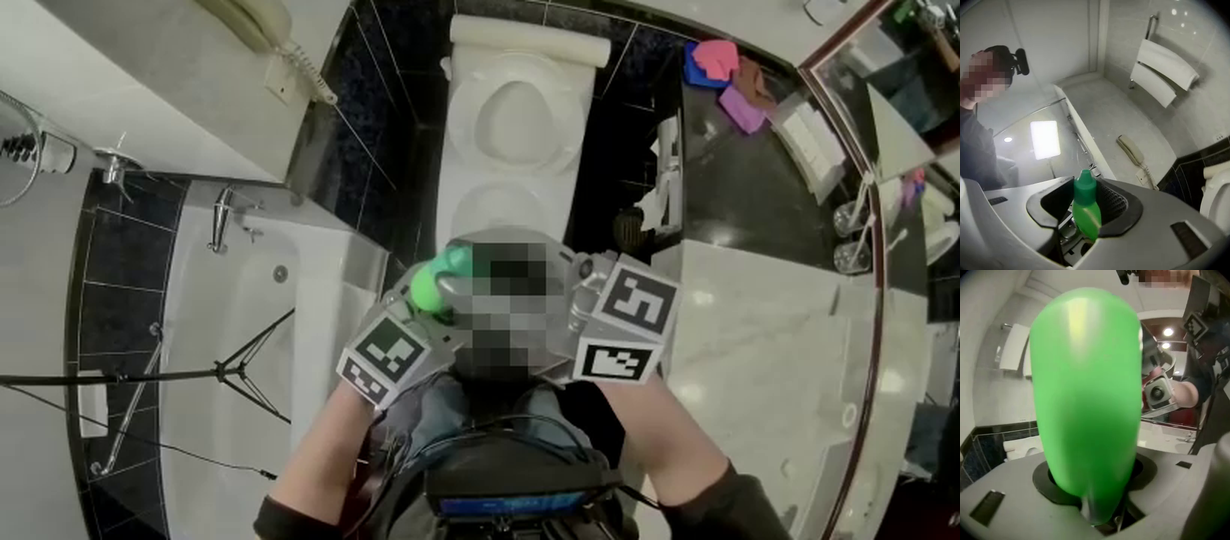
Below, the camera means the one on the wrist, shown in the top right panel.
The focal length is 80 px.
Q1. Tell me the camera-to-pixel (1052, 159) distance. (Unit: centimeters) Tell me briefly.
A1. 98.1 centimeters, roughly.

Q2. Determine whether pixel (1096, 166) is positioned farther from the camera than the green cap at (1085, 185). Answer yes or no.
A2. yes

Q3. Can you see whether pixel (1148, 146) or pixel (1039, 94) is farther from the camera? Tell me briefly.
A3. Pixel (1039, 94) is deeper.

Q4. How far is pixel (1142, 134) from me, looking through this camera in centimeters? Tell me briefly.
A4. Around 59.3 centimeters.

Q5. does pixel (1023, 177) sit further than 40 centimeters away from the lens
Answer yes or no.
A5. yes

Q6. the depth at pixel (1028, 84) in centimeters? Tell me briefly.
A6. Estimated at 57.4 centimeters.

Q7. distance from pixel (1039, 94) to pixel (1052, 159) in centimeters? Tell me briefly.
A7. I get 85.2 centimeters.

